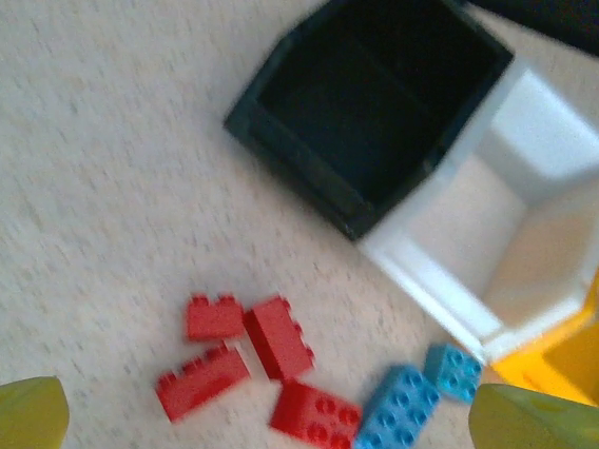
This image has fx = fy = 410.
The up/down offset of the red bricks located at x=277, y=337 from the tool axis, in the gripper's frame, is 3.1in down.
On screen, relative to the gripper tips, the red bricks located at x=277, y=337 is higher.
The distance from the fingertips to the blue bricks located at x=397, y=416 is 7.6in.
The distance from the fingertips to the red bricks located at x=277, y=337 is 5.6in.
